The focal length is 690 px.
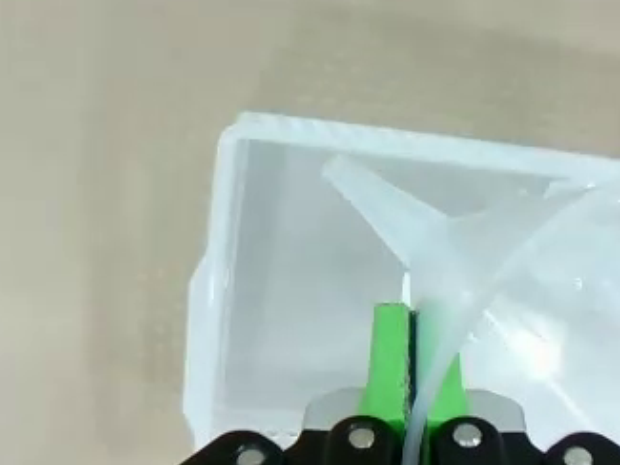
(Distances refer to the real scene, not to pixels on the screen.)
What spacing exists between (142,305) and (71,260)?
0.153ft

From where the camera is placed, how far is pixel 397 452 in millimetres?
105

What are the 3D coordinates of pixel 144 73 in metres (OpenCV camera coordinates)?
(-0.083, -0.077, 0.328)

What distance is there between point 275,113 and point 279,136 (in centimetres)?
2.9

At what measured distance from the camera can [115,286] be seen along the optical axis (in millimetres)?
370

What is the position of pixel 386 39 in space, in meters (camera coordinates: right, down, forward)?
(0.038, -0.097, 0.336)

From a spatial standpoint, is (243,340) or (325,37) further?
(243,340)

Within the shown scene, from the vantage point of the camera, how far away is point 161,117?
1.109ft

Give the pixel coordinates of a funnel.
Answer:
(611, 267)

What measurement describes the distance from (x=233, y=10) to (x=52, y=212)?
14.1 centimetres

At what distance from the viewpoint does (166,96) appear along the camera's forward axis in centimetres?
33.4

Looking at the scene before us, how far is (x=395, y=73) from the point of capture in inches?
13.53

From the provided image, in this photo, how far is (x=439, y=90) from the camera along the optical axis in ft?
1.147

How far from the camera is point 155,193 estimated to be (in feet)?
1.157

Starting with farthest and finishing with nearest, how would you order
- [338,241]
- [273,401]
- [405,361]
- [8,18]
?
1. [273,401]
2. [338,241]
3. [8,18]
4. [405,361]

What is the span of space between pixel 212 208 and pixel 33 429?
0.625 feet

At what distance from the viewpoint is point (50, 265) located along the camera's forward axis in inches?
14.19

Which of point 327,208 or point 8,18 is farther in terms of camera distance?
point 327,208
